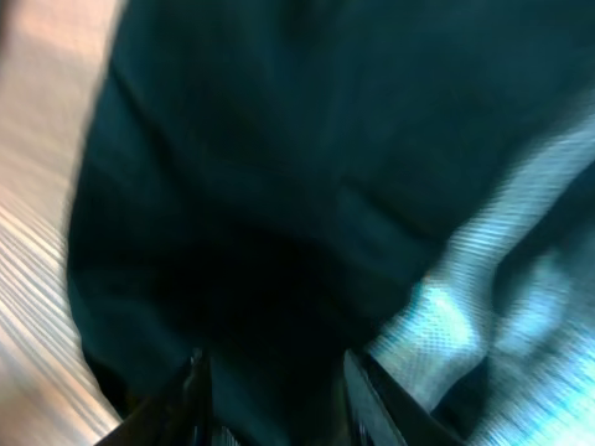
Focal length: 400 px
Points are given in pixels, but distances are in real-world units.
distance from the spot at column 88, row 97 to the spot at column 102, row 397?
203 millimeters

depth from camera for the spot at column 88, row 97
261 millimeters

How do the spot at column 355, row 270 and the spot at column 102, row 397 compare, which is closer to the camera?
the spot at column 355, row 270

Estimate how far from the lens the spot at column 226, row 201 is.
211 millimeters

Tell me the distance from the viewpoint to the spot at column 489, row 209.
164 millimeters

